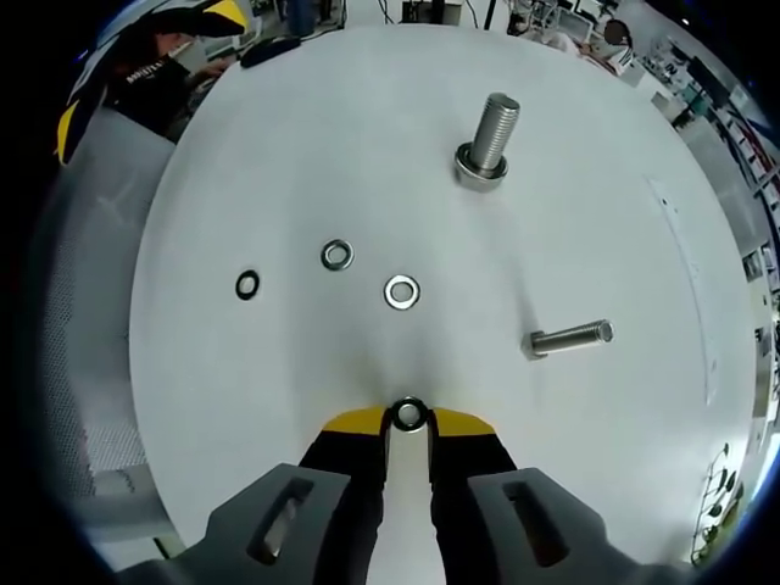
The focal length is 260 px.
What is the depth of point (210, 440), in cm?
11.1
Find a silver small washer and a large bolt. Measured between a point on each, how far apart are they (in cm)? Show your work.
Silver small washer: pixel (402, 305), depth: about 13.5 cm
Large bolt: pixel (480, 161), depth: about 13.6 cm
Difference in the image plane: about 9.9 cm
Depth difference = 13.6 - 13.5 = 0.1 cm
Total distance = sqrt(difference in the image plane^2 + depth difference^2) = sqrt(9.9^2 + 0.1^2) = 9.9 cm
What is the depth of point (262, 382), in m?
0.123
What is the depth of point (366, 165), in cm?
16.0
